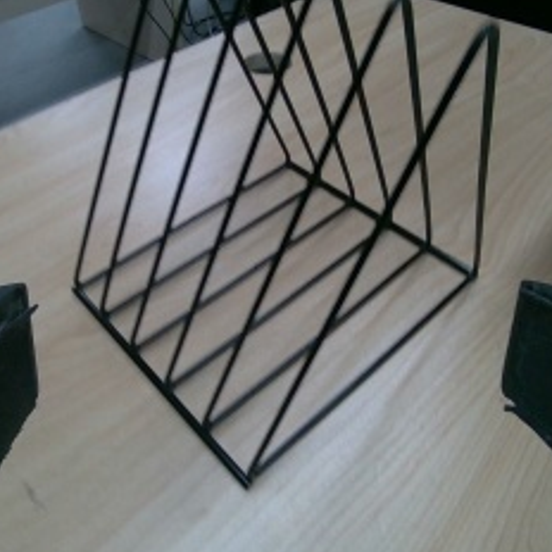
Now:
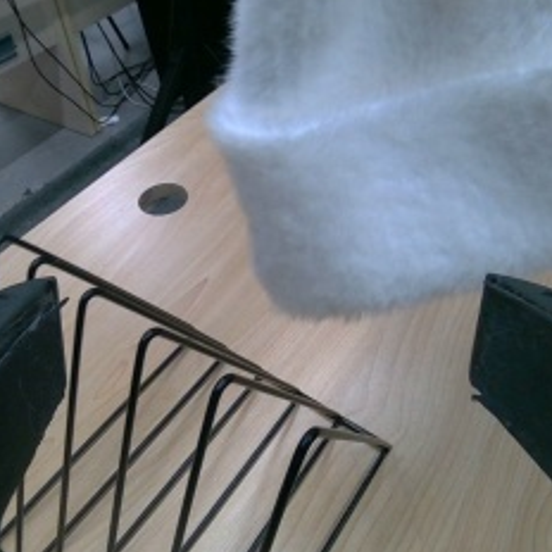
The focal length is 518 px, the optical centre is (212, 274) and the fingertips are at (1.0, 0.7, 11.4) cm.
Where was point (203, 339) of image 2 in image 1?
[299, 162]
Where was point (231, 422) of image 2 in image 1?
[314, 237]
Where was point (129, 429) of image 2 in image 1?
[228, 217]
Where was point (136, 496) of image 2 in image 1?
[223, 273]
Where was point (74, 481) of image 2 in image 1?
[170, 248]
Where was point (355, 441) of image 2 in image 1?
[443, 266]
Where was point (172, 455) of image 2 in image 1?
[254, 252]
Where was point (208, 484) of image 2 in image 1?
[285, 279]
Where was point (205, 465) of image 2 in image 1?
[284, 265]
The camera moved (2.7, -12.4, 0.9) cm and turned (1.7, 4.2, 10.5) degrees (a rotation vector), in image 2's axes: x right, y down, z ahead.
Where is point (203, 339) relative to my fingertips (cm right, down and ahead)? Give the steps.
Same point in image 1: (299, 162)
Lens distortion: small
With the camera's turn undone = (299, 162) rotated by (-1.7, -4.2, -10.5) degrees = (240, 168)
Disparity in y = 168 − 339 = -171 px
Pixels from centre = 168 − 274 = -106 px
Depth = (focal length × move down − pixels from centre × move ahead) ÷ disparity = (518 × (-12.4) − (-106) × 0.9) ÷ (-171) = (-6423.2 − (-95.4)) ÷ (-171) = -6327.8 ÷ (-171) = 37.0 cm
Right of the camera = (x − centre x) × depth ÷ focal length = (203 − 212) × 37.0 ÷ 518 = -0.6 cm
Down from the camera = (y − centre y) × depth ÷ focal length = (339 − 274) × 37.0 ÷ 518 = 4.6 cm
From the fingertips = (right, down, depth) − fingertips = (-0.6, 4.6, 37.0) − (1.0, 0.7, 11.4) = (-1.6, 3.9, 25.6) cm
Would the fingertips close on that exact spot? no
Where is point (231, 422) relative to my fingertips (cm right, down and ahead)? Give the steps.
Same point in image 1: (314, 237)
Lens distortion: small
With the camera's turn undone = (314, 237) rotated by (-1.7, -4.2, -10.5) degrees = (268, 238)
Disparity in y = 238 − 422 = -184 px
Pixels from centre = 238 − 274 = -36 px
Depth = (focal length × move down − pixels from centre × move ahead) ÷ disparity = (518 × (-12.4) − (-36) × 0.9) ÷ (-184) = (-6423.2 − (-32.4)) ÷ (-184) = -6390.8 ÷ (-184) = 34.7 cm
Right of the camera = (x − centre x) × depth ÷ focal length = (231 − 212) × 34.7 ÷ 518 = 1.3 cm
Down from the camera = (y − centre y) × depth ÷ focal length = (422 − 274) × 34.7 ÷ 518 = 9.9 cm
From the fingertips = (right, down, depth) − fingertips = (1.3, 9.9, 34.7) − (1.0, 0.7, 11.4) = (0.3, 9.2, 23.3) cm
Would the fingertips close on that exact spot? no
